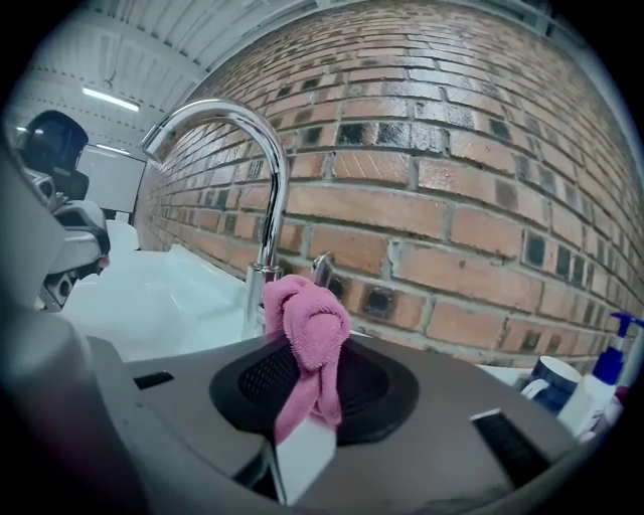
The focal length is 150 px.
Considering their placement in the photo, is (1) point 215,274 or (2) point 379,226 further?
(1) point 215,274

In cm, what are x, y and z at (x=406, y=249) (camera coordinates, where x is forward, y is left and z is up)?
(17.5, -11.1, 0.7)

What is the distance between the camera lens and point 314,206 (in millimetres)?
228

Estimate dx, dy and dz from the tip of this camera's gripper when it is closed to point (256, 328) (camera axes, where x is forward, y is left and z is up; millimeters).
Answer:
(70, 72, -41)

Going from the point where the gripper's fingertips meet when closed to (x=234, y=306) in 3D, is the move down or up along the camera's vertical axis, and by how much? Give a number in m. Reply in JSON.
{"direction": "down", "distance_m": 0.038}

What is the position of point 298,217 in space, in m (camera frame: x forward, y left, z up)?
(0.239, 0.031, 0.061)

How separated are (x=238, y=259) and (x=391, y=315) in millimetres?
295

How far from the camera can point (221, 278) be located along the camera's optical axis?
0.293 meters

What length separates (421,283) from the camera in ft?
0.546

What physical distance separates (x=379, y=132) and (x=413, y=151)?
6.1cm

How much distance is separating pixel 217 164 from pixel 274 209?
0.378 m

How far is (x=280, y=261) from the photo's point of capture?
252 mm

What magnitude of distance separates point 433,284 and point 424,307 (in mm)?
31

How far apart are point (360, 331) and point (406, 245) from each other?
130 mm

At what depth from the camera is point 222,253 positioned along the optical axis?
32.1cm

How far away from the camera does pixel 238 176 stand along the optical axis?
0.308 meters

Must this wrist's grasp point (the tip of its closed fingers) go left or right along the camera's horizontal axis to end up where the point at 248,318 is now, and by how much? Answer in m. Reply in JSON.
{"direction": "left", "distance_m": 0.083}

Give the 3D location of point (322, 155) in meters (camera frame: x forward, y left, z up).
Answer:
(0.224, -0.008, 0.166)

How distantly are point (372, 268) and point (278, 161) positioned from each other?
0.171 meters

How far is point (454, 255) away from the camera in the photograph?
0.150 metres

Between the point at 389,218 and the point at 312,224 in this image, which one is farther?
the point at 312,224

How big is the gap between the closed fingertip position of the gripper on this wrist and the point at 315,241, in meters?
0.141

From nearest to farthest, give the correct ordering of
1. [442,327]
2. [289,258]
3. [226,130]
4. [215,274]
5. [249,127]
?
[249,127] < [442,327] < [289,258] < [215,274] < [226,130]

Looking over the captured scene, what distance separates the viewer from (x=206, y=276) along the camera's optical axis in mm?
306

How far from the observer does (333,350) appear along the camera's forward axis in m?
0.076

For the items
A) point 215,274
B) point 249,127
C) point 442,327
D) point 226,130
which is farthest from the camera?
point 226,130

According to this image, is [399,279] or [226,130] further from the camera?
[226,130]
